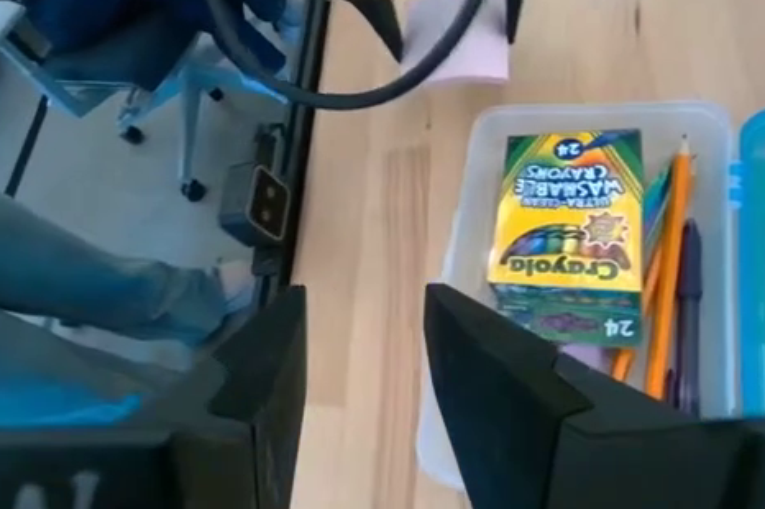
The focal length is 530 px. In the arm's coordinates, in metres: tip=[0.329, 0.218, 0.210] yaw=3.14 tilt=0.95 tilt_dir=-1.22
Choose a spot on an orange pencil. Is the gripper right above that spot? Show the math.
Orange pencil: pixel (682, 163)
Going straight down, the gripper lands at: (517, 431)
Gap right in the image ~ 0.110 m
Gap up in the image ~ 0.128 m
Image right, in the arm's axes = (cos(yaw), sin(yaw)) = (cos(3.14), sin(3.14)) = (-1.000, 0.002)
Image up, in the arm's axes = (-sin(yaw), cos(yaw)) = (-0.002, -1.000)
Move = gap right * image right + gap up * image up = 0.110 * (-1.000, 0.002) + 0.128 * (-0.002, -1.000) = (-0.110, -0.128) m
New position = tip + move = (0.329, 0.218) + (-0.110, -0.128) = (0.219, 0.090) m
Distance to move = sqrt((-0.110)**2 + (-0.128)**2) = 0.169 m
Lined up (within 0.02 m)? 0.169 >= 0.02, so no
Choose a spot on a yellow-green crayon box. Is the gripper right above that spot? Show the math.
Yellow-green crayon box: pixel (565, 253)
Going straight down, the gripper lands at: (517, 431)
Gap right in the image ~ 0.042 m
Gap up in the image ~ 0.078 m
Image right, in the arm's axes = (cos(yaw), sin(yaw)) = (cos(3.14), sin(3.14)) = (-1.000, 0.002)
Image up, in the arm's axes = (-sin(yaw), cos(yaw)) = (-0.002, -1.000)
Move = gap right * image right + gap up * image up = 0.042 * (-1.000, 0.002) + 0.078 * (-0.002, -1.000) = (-0.042, -0.078) m
New position = tip + move = (0.329, 0.218) + (-0.042, -0.078) = (0.287, 0.140) m
Distance to move = sqrt((-0.042)**2 + (-0.078)**2) = 0.089 m
Lined up (within 0.02 m)? 0.089 >= 0.02, so no
